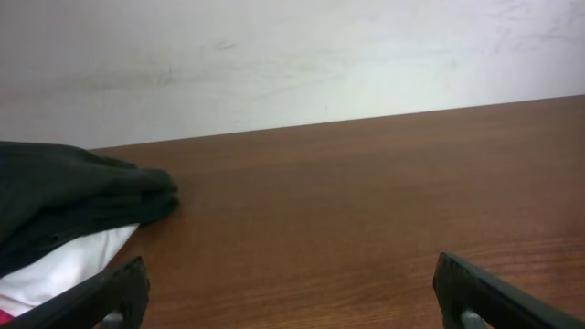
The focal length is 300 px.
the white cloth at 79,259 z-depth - 284 millimeters.
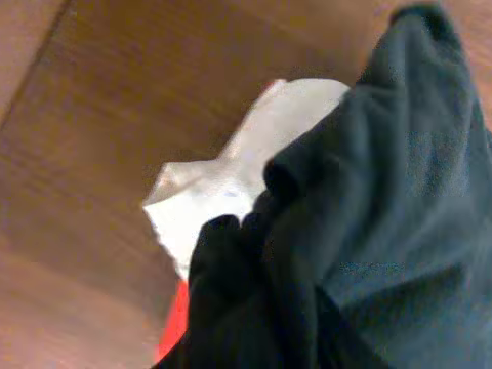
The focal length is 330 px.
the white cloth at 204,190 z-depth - 222 millimeters.
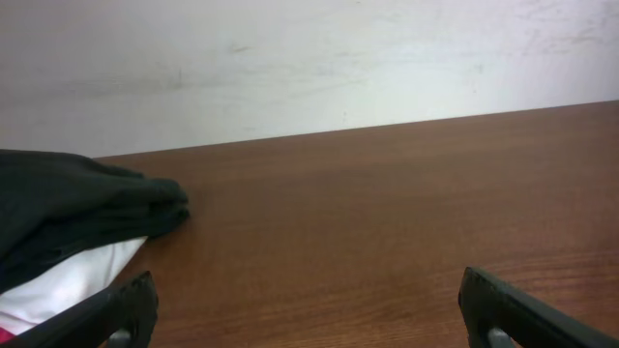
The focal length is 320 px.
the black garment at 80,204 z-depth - 279 millimeters.
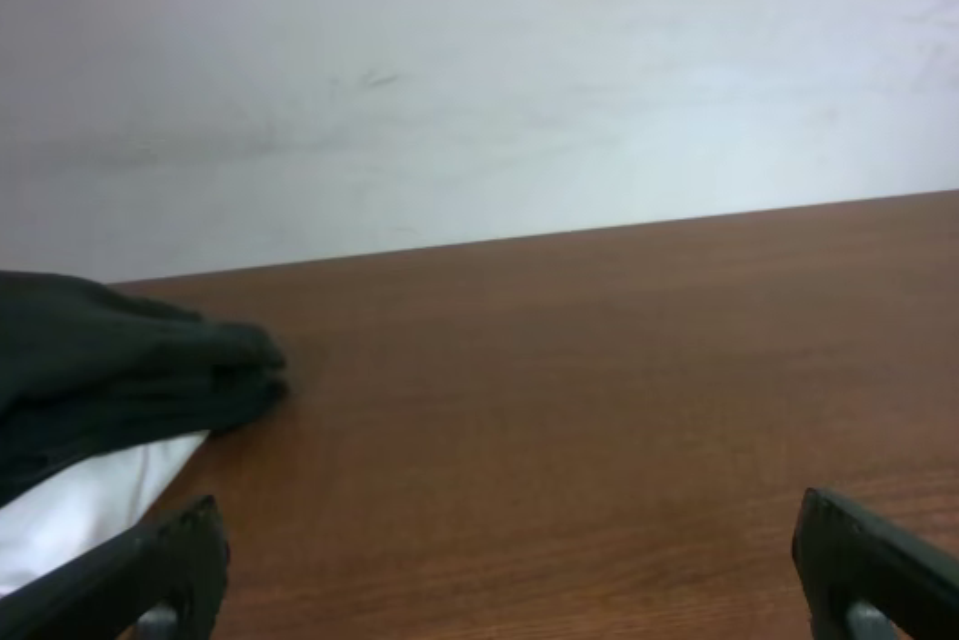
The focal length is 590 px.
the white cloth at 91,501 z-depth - 284 millimeters.
